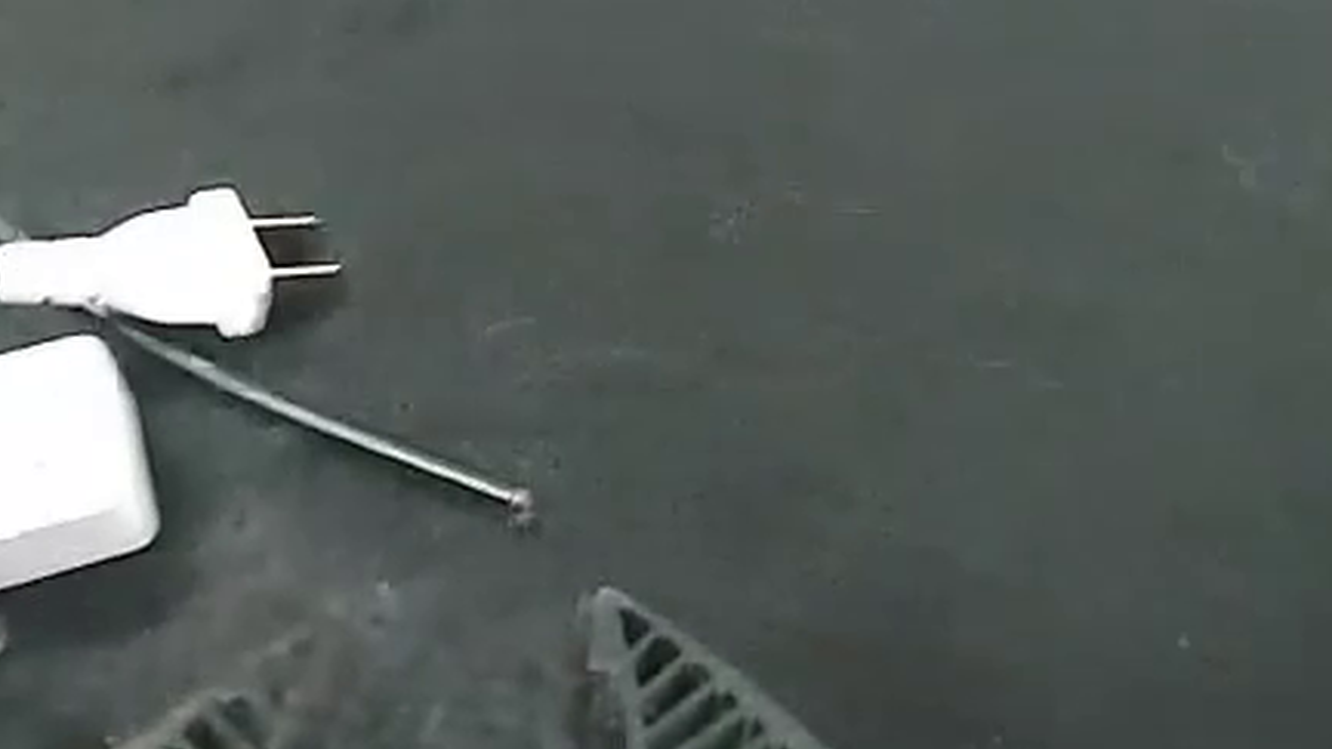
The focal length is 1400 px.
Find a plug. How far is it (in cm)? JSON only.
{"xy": [174, 266], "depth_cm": 22.6}
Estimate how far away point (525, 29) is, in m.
0.27
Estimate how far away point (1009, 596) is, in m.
0.21
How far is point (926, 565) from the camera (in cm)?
21.4
